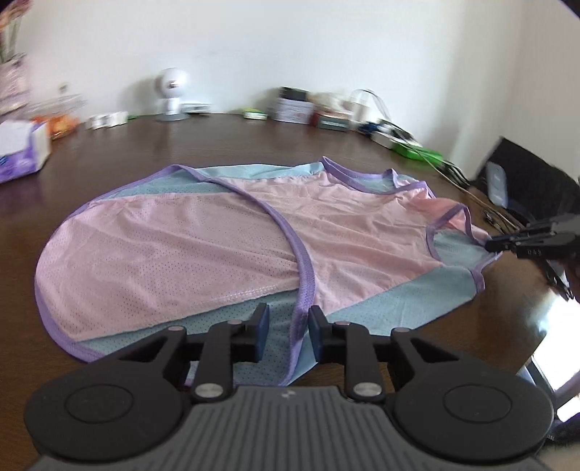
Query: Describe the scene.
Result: A pink and blue-green cloth with purple edging lies spread out on a dark brown table. Black gripper parts show in the foreground, and another black device reaches in from the right. Various blurry items sit toward the back, in front of a pale wall.
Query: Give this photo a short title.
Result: Cloth Spread on a Dark Table
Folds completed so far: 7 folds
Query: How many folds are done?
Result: 7 folds
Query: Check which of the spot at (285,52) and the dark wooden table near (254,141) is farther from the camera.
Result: The spot at (285,52)
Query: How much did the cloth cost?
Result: I can't tell the cloth's price from this photo.
